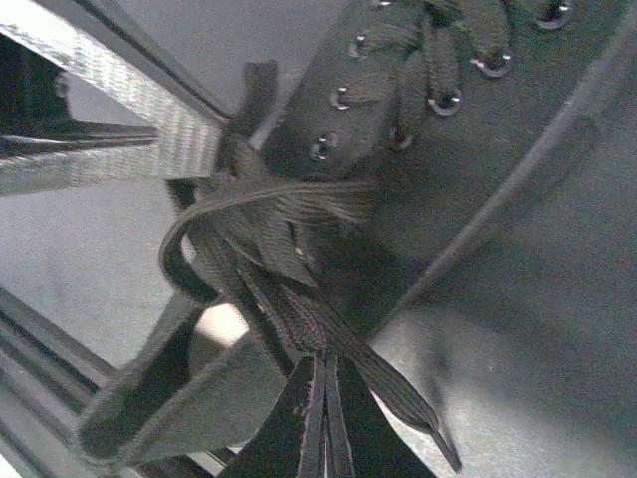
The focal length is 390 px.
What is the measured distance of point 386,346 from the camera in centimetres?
15.1

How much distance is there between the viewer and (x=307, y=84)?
0.413ft

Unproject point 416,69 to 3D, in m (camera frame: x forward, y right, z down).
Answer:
(0.101, 0.027, -0.045)

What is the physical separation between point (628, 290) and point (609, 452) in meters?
0.051

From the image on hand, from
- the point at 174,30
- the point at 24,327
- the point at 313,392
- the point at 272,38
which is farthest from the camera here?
the point at 24,327

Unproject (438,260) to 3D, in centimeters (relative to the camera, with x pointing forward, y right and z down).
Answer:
(11.7, 3.7, 0.6)

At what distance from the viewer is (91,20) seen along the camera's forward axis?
8.5cm

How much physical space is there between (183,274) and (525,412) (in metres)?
0.121

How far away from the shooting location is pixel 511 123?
107 mm

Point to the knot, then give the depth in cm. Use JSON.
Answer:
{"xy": [289, 299], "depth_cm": 10.0}

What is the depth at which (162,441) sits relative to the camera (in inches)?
4.69

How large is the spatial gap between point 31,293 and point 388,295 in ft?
0.803

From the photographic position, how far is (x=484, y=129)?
109 millimetres

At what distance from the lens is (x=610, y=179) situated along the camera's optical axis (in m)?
0.124

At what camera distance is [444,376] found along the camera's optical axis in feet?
0.466

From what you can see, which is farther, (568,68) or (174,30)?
(174,30)

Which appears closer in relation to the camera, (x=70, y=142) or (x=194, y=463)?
(x=70, y=142)

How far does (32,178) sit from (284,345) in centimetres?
7.7
